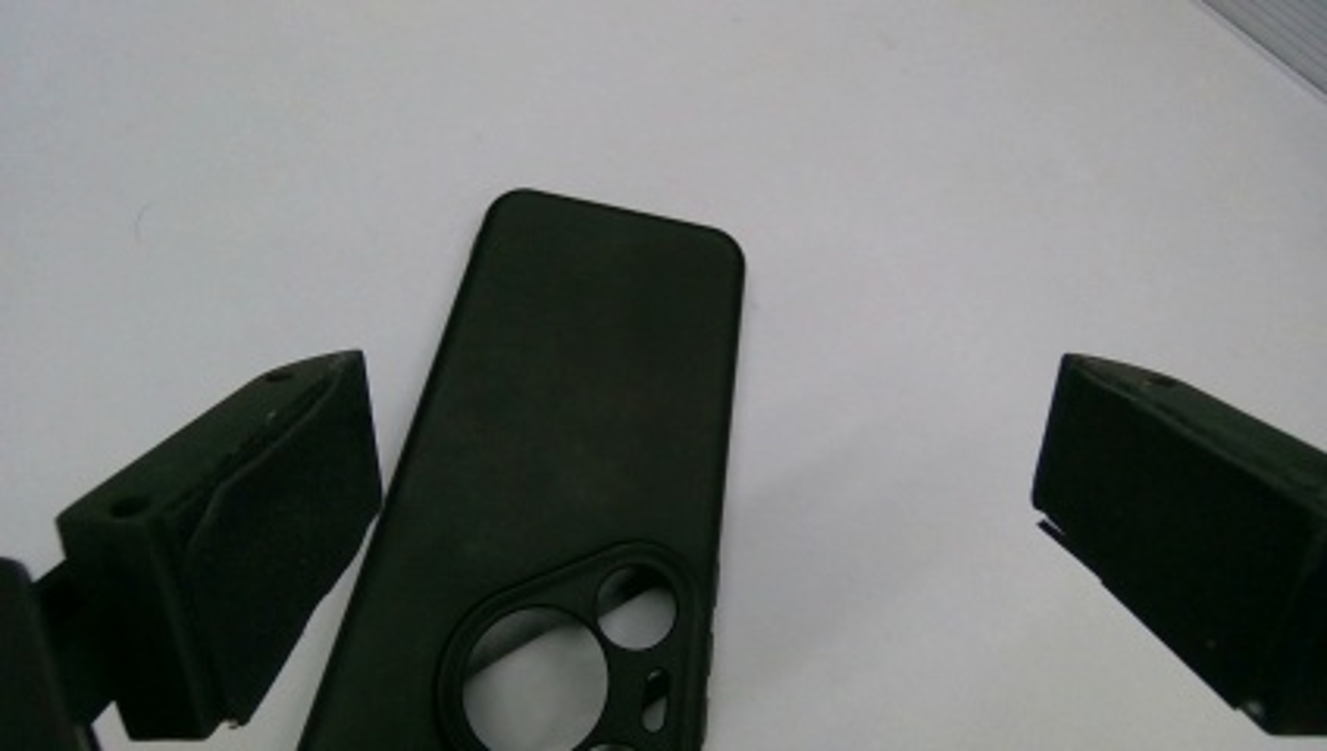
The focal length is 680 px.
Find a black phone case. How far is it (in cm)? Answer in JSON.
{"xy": [558, 480], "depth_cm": 16.1}
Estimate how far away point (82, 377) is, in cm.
16.4
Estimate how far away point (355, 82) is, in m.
0.225
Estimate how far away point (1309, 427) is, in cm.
21.9
